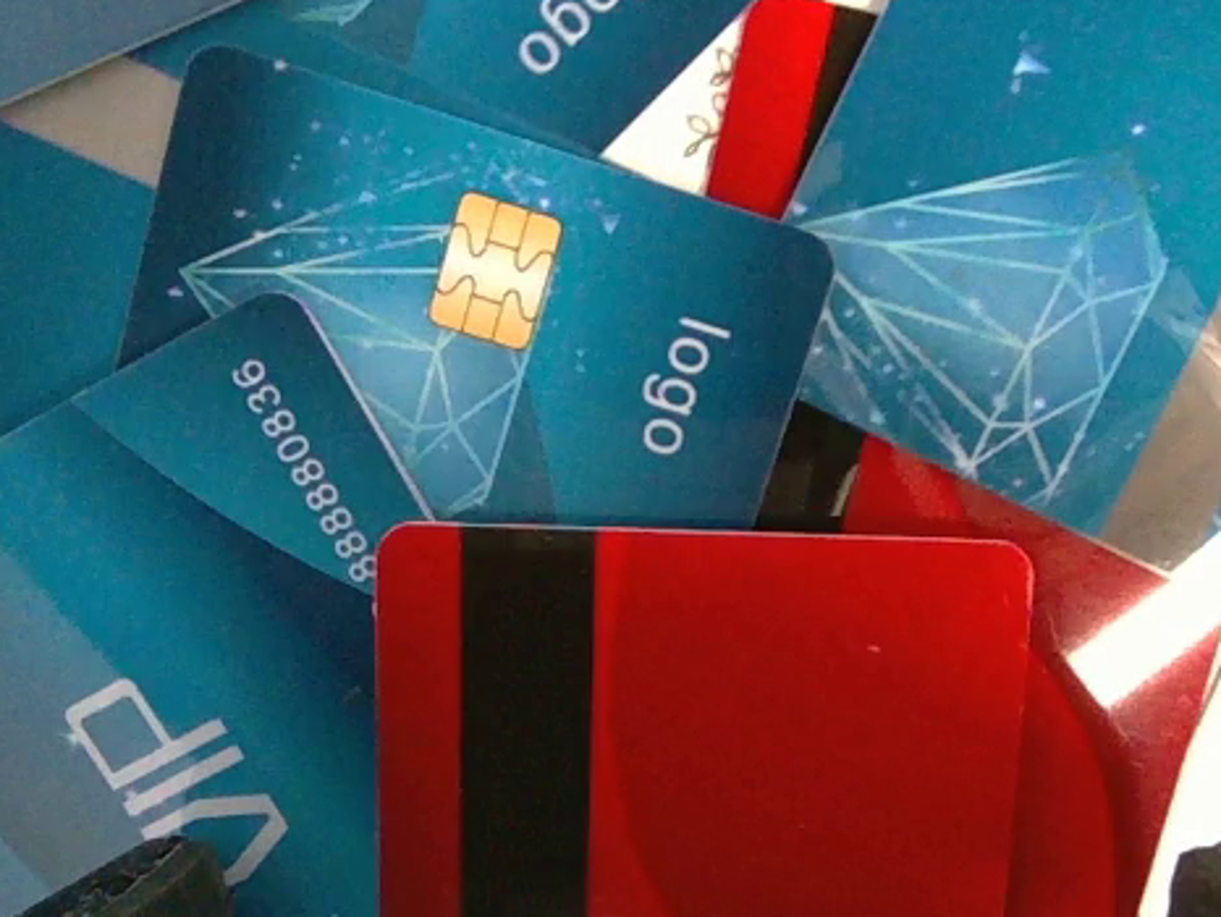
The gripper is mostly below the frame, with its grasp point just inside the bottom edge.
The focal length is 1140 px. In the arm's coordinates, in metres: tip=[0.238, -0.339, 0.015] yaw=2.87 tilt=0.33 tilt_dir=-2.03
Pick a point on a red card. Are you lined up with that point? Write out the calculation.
Red card: at (724, 761)
Where the gripper would land: (705, 901)
Gap right in the image ≈ 0.002 m
Gap up in the image ≈ 0.012 m
Image right, in the arm's axes = (cos(yaw), sin(yaw)) = (cos(2.87), sin(2.87)) = (-0.963, 0.268)
Image up, in the arm's axes = (-sin(yaw), cos(yaw)) = (-0.268, -0.963)
Move = gap right · image right + gap up · image up = 0.002 · (-0.963, 0.268) + 0.012 · (-0.268, -0.963) = (-0.005, -0.011) m
New position = tip + move = (0.238, -0.339) + (-0.005, -0.011) = (0.233, -0.350) m
Distance to move = √((-0.005)² + (-0.011)²) = 0.012 m
Lined up (within 0.02 m)? 0.012 < 0.02, so yes
